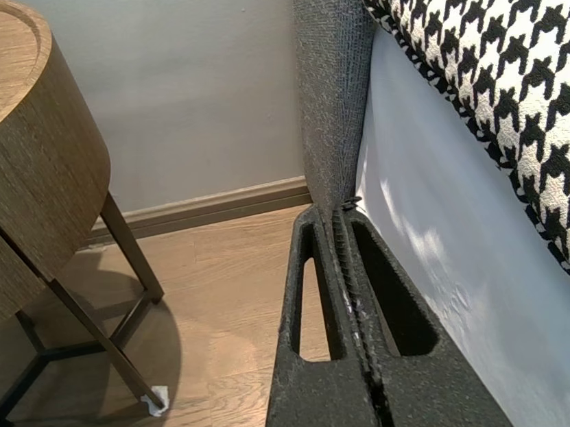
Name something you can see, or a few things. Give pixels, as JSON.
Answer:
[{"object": "white sheet", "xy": [476, 298]}]

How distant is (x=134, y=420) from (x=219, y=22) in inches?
27.11

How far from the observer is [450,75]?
219 mm

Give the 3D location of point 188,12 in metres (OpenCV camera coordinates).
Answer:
(-0.137, -0.282, 0.616)

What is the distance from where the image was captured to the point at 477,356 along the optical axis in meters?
0.334

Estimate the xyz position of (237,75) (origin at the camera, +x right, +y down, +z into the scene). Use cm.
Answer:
(-7.6, -22.0, 70.2)

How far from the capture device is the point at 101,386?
0.825 metres

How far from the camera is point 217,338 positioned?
87.8 centimetres

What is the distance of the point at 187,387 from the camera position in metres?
0.814

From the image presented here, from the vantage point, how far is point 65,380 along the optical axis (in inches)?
33.00

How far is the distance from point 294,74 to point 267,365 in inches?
20.66

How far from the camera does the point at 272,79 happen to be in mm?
715

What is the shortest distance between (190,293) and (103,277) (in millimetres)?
228

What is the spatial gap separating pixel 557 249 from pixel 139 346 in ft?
2.737

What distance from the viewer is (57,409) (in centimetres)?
80.0
